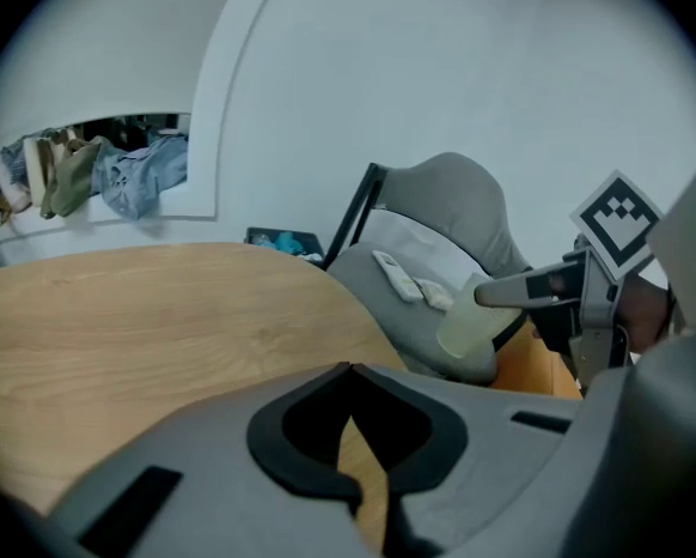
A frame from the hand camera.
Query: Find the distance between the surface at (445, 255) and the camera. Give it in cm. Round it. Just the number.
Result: 87
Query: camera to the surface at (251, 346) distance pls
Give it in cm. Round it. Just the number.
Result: 17
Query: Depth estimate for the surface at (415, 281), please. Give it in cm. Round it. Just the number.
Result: 40
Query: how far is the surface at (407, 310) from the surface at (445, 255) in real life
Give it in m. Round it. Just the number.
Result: 0.71
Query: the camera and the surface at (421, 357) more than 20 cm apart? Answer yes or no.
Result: yes
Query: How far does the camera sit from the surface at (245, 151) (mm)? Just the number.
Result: 463
